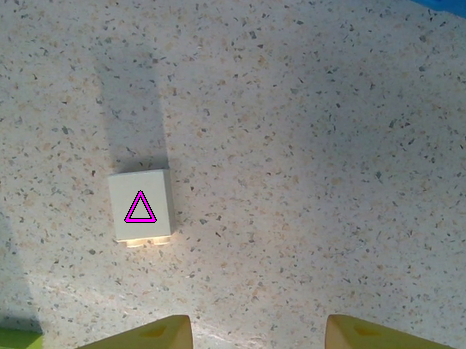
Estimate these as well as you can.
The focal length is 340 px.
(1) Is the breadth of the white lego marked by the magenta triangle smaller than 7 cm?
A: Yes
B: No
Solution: A
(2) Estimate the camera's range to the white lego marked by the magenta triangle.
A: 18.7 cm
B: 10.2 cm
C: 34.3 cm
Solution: A
